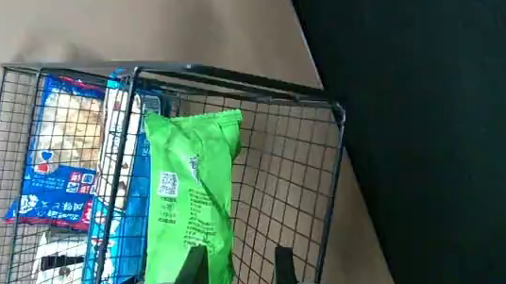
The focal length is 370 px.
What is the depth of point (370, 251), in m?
0.850
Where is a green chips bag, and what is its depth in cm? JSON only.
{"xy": [192, 199], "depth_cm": 17.5}
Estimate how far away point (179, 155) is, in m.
0.176
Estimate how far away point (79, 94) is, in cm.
47.4
